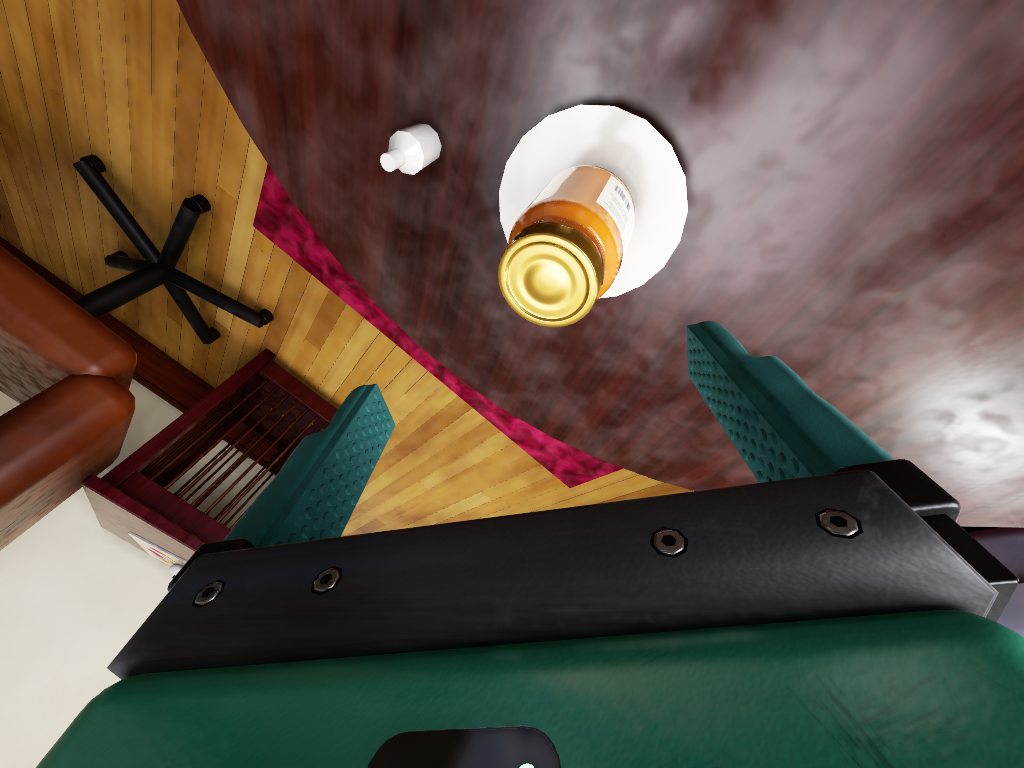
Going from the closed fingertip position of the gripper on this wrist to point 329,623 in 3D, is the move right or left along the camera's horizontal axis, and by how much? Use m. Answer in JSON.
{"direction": "left", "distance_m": 0.031}

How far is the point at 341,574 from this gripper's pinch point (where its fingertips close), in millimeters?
99

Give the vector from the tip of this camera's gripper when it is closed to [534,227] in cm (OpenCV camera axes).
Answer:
(0.6, -8.4, 7.5)

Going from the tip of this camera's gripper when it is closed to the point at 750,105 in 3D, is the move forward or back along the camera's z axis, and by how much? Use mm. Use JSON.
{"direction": "forward", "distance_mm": 97}

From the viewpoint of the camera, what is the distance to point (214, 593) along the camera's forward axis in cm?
6.6

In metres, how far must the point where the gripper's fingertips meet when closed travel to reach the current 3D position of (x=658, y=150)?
0.208

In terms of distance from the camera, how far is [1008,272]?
0.259 meters

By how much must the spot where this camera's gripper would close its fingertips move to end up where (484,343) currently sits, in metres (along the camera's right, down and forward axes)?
(-0.036, -0.042, 0.297)

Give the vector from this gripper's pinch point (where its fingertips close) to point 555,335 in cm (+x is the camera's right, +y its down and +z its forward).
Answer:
(3.7, -4.6, 25.8)

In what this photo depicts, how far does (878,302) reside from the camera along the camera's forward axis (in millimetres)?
295

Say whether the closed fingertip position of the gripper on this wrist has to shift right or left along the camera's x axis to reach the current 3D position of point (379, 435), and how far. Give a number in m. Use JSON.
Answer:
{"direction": "left", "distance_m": 0.054}

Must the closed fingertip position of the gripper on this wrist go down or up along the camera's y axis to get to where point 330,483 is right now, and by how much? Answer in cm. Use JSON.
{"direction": "down", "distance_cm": 3.0}

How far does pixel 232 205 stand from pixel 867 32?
1.272m

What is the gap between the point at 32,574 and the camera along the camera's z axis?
129.2 cm

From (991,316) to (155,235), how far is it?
1747mm

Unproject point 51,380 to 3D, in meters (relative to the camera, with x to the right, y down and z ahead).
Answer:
(-0.991, -0.008, 0.900)

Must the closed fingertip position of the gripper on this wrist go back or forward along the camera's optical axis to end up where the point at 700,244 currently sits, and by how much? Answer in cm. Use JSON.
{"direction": "forward", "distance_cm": 15.7}

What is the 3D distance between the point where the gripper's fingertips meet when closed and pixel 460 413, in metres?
1.175

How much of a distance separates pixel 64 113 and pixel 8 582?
1354mm

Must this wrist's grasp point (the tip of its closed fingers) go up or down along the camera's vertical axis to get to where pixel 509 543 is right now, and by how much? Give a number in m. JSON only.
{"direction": "down", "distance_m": 0.025}
